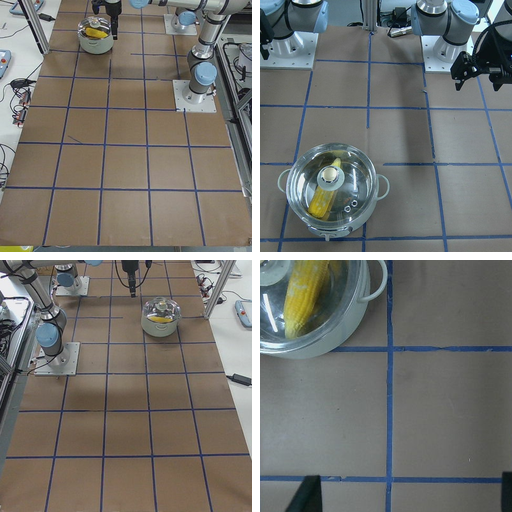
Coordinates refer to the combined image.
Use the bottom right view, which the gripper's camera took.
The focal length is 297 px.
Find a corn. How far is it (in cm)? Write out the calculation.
Pixel: (310, 277)
Opposite edges: (291, 276), (322, 285)
Size in pixels = sqrt((322 - 291)^2 + (285 - 276)^2) = 32 px
True size: about 4.6 cm
Depth = focal length * true size / size in pixels = 297 * 4.6 / 32 = 42.7 cm
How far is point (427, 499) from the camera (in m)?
0.538
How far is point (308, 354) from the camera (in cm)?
47.2
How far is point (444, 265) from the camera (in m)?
0.524
